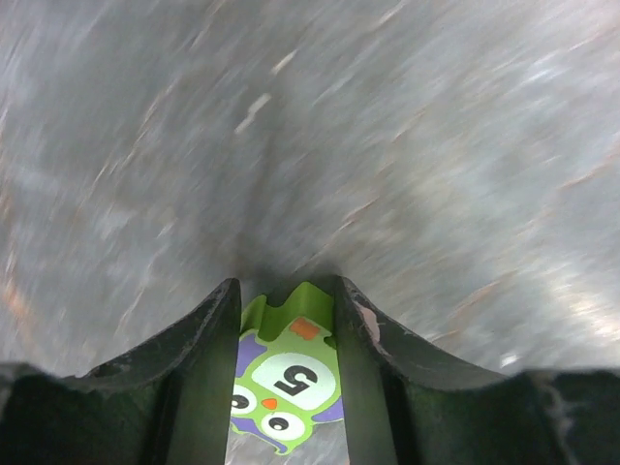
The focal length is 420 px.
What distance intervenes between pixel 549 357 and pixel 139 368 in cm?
15.2

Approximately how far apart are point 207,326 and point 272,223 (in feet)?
0.172

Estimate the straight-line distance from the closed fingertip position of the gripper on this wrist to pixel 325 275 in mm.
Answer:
15

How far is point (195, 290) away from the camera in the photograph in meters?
0.158

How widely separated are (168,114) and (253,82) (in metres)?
0.028

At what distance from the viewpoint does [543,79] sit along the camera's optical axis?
0.373ft

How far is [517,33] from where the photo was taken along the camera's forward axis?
10.9 cm

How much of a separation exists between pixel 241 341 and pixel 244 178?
0.055m

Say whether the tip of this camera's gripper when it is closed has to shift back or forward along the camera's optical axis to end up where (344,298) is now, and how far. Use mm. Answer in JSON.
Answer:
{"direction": "back", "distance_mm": 29}

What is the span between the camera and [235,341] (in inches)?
5.05

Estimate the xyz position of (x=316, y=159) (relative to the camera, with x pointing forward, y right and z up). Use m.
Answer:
(0.129, 0.002, 0.022)

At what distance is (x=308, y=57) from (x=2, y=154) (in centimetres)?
10.7

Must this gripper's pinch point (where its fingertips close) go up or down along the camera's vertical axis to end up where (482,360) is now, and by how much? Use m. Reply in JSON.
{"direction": "down", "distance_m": 0.031}

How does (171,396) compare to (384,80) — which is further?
(384,80)

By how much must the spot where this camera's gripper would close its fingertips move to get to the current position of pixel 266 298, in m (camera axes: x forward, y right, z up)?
(0.008, -0.008, -0.006)

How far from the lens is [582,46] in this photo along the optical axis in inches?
4.30

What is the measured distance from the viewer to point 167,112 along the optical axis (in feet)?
0.409

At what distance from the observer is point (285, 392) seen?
15.2cm

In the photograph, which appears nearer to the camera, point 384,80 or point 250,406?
point 384,80

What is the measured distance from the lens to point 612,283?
143 mm

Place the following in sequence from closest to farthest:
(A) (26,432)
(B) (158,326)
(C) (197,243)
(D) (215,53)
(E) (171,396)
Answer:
1. (A) (26,432)
2. (E) (171,396)
3. (D) (215,53)
4. (C) (197,243)
5. (B) (158,326)

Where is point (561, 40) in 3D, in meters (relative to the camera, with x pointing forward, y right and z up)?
(0.109, 0.064, 0.049)

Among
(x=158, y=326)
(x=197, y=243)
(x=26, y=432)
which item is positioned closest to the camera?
(x=26, y=432)

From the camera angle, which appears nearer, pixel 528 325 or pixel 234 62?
pixel 234 62

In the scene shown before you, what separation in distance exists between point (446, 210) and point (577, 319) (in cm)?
6.6

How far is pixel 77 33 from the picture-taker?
11.5 centimetres

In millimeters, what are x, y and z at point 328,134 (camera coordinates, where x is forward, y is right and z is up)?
(125, 5, 29)
